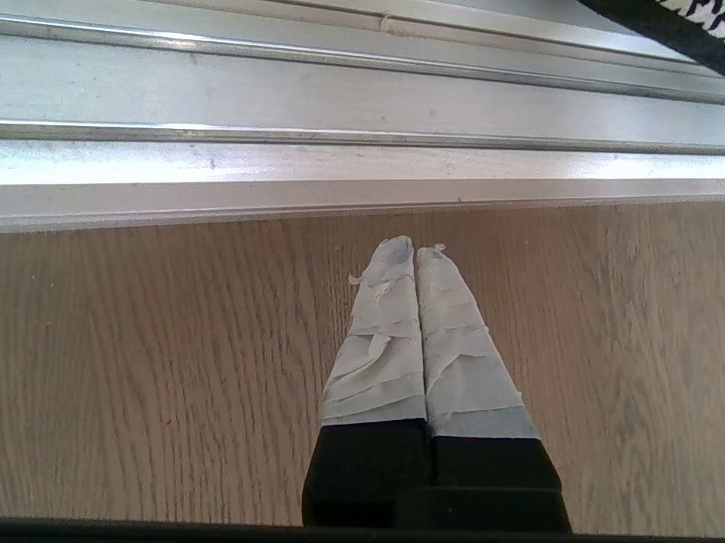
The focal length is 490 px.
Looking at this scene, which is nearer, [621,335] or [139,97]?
[139,97]

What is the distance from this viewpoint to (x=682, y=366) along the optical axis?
0.484 m

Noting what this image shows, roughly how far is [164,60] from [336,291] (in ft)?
0.559

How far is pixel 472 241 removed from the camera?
0.382m

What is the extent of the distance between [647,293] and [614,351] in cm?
7.1

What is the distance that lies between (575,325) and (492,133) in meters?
0.208

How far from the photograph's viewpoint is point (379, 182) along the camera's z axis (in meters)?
0.275

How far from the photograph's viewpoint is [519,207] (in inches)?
15.84

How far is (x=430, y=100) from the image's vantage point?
0.943 feet

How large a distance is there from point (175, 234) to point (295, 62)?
121mm

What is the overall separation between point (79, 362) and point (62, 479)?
6.3cm

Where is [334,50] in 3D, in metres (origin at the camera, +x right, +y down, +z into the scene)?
(-0.015, -0.119, 0.264)

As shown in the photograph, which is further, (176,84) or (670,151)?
(670,151)

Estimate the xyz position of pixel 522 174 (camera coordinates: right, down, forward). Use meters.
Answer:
(0.103, -0.062, 0.316)

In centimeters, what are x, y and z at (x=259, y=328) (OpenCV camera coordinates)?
(-6.5, 3.6, 31.1)

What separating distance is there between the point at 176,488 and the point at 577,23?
1.299 ft

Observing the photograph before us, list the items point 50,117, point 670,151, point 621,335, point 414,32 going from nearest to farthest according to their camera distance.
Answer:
point 50,117, point 414,32, point 670,151, point 621,335

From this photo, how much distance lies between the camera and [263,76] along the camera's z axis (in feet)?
0.813

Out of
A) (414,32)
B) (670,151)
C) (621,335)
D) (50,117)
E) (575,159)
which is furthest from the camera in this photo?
(621,335)

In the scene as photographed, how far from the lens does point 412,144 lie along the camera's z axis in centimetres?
28.4

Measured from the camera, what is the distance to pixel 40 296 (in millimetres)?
263

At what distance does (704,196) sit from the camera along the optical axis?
0.509m

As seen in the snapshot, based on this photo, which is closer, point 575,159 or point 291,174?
point 291,174
